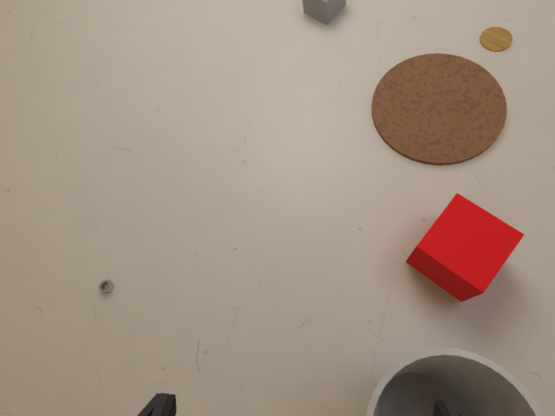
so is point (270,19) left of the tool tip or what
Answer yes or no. Yes.
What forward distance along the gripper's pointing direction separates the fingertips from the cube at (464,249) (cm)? 11.7
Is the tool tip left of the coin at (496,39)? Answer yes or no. Yes.
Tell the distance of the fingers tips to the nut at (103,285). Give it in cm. 23.4
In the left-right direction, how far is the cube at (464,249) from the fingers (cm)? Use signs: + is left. -10.4
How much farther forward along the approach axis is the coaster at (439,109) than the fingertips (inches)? 8.8
